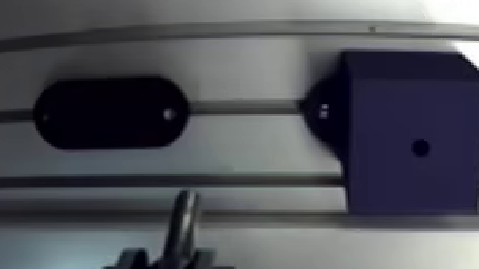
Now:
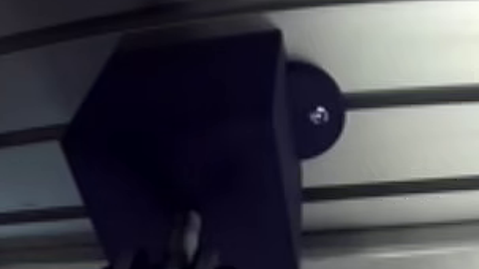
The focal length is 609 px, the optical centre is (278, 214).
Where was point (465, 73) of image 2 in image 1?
out of view
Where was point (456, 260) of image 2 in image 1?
out of view
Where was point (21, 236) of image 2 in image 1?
[202, 200]
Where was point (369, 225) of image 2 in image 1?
out of view
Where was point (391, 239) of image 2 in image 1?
out of view
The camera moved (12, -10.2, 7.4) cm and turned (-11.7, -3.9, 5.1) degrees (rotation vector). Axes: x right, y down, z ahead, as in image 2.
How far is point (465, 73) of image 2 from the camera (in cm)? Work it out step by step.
Match in image 1: out of view, so can't triangulate
Estimated depth ≈ 24.7 cm
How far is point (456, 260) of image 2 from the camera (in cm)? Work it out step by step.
Match in image 1: out of view, so can't triangulate
Estimated depth ≈ 30.6 cm
